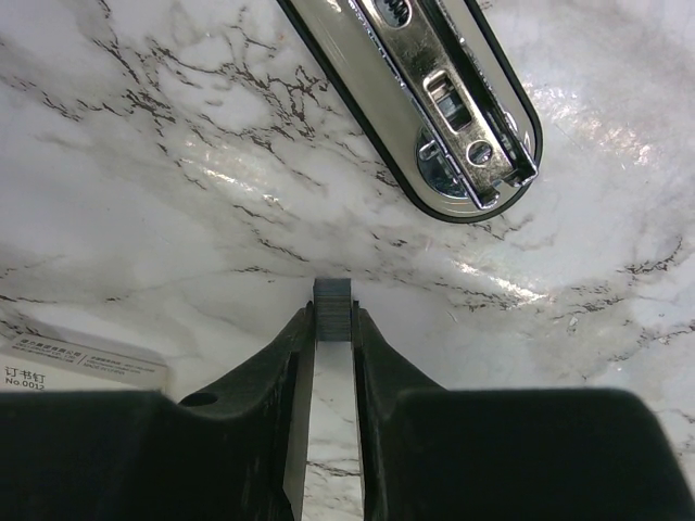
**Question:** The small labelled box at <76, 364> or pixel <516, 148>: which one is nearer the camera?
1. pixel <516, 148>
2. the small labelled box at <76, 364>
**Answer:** 1.

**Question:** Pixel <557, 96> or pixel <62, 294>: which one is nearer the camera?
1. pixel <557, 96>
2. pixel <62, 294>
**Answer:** 1.

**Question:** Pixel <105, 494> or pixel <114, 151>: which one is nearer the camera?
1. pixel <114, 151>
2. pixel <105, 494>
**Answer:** 2.

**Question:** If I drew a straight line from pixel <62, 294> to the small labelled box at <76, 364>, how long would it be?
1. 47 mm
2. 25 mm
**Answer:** 2.

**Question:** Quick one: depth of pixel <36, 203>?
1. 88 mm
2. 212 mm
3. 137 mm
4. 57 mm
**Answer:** 3.

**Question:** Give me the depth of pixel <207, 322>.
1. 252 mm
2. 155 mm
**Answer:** 2.

